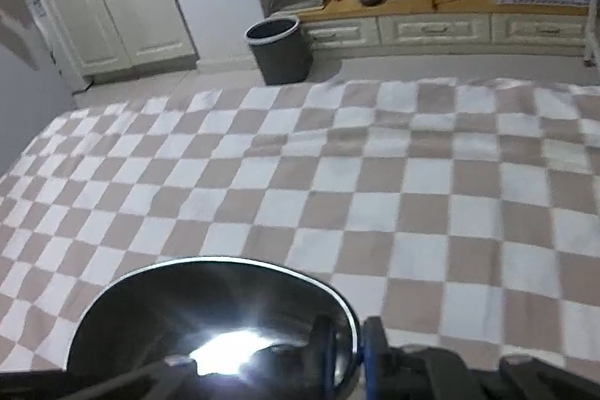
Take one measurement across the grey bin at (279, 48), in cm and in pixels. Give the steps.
Actual size ≈ 22.6 cm
Opposite edges: (255, 59), (306, 42)
Size in pixels = sqrt((306 - 255)^2 + (59 - 42)^2) = 54 px
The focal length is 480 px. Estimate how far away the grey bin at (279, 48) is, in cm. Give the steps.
Depth = focal length * actual size / size in pixels = 480 * 22.6 / 54 = 200.9 cm
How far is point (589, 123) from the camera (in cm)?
38.6
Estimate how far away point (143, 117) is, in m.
0.550
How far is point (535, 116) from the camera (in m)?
0.404
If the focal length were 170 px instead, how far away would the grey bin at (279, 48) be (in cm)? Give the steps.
Depth = focal length * actual size / size in pixels = 170 * 22.6 / 54 = 71.1 cm
